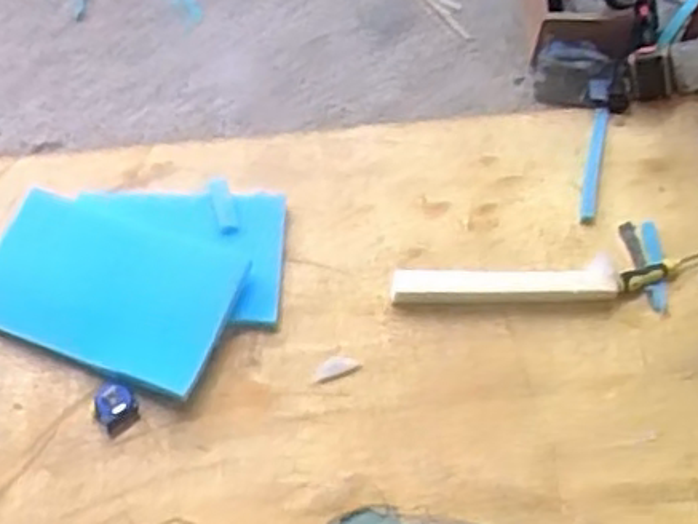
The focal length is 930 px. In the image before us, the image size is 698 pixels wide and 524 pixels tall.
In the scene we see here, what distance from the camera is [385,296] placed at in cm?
142.8

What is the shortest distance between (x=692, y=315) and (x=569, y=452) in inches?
11.58

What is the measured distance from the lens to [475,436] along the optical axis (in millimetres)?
1325

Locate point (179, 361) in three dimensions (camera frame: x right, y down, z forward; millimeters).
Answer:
(-249, 147, 1371)

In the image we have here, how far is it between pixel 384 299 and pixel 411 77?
473 mm

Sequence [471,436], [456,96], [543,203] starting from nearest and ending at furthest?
[471,436] < [543,203] < [456,96]

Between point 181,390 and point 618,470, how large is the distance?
633mm

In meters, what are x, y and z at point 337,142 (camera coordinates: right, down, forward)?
(-0.019, -0.201, 1.574)

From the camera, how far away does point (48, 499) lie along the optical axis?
1.281m

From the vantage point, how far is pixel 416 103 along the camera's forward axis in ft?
5.435

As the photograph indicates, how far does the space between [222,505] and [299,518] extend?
0.107m

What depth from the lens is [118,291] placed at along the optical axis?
1438 mm

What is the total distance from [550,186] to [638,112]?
0.701ft

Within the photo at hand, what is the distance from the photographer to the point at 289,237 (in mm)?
1497

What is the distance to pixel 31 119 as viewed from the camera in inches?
66.37

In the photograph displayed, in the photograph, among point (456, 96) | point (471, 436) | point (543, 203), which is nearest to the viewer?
point (471, 436)

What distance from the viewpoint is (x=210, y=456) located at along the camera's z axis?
1.314 m

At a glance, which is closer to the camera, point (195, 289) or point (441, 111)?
point (195, 289)

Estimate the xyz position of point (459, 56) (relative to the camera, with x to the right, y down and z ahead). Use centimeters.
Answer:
(19.6, -36.6, 165.9)

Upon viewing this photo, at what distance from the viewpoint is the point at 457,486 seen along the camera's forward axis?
129.0 cm

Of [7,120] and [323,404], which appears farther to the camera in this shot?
[7,120]

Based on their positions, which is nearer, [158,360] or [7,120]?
[158,360]

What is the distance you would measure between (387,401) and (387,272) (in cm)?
20.8
